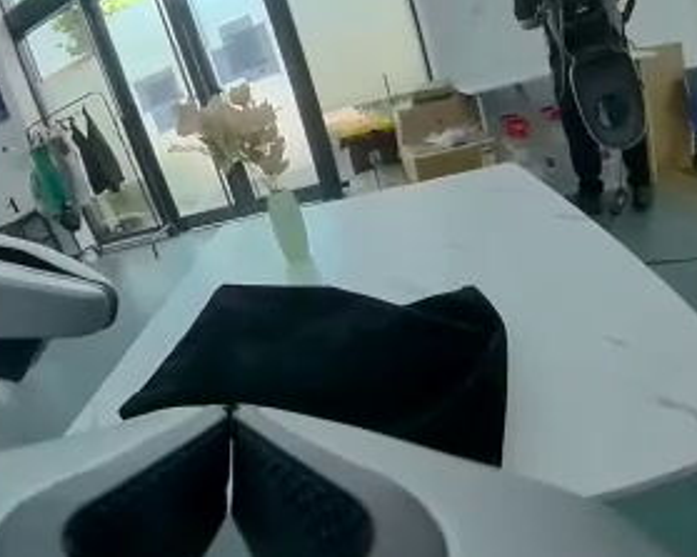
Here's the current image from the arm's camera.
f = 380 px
| farther from camera (the spot at x=510, y=143 vs the spot at x=336, y=146) | The spot at x=336, y=146 |
| the spot at x=393, y=365 z-depth | 0.3 m |
| viewer distance to the spot at x=221, y=58 | 2.6 m |
| the spot at x=56, y=173 camera distance | 2.6 m |
| camera depth of the spot at x=3, y=203 | 2.8 m |
| the spot at x=166, y=226 camera depth | 3.3 m |
